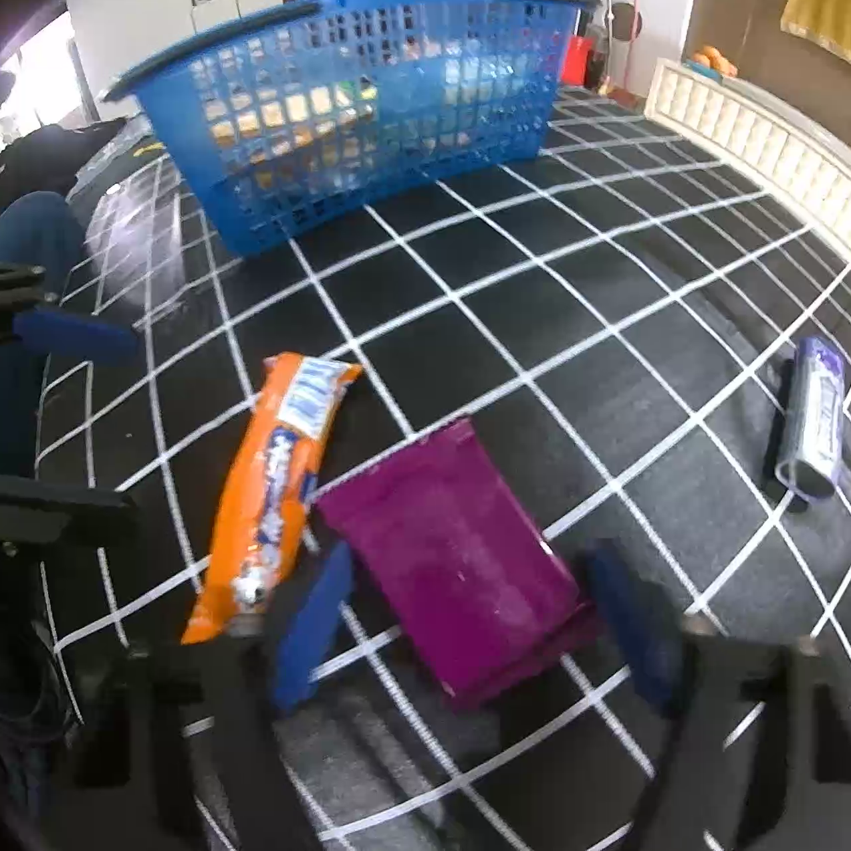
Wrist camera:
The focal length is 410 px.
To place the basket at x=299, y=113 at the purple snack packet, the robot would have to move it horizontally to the right in the image.
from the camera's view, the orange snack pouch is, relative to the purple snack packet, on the left.
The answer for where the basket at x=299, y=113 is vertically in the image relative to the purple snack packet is up.
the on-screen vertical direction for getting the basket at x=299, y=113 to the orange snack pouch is down
